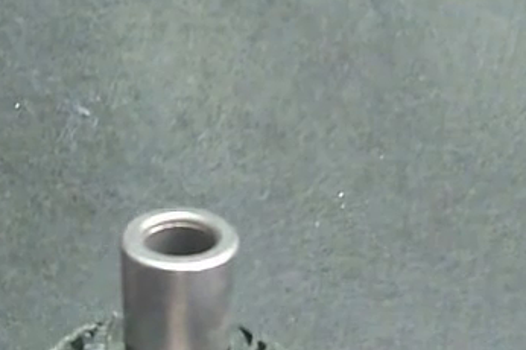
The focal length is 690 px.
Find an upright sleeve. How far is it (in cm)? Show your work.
Position in the image: (178, 315)
Endpoints: (123, 323), (230, 323)
Size in pixels = 230 - 123 = 107 px
Physical size ≈ 1.8 cm
Distance = focal length · physical size / size in pixels = 690 · 1.8 / 107 = 11.6 cm
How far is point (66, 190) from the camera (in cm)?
22.0
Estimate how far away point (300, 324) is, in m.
0.24
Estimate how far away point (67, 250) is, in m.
0.22
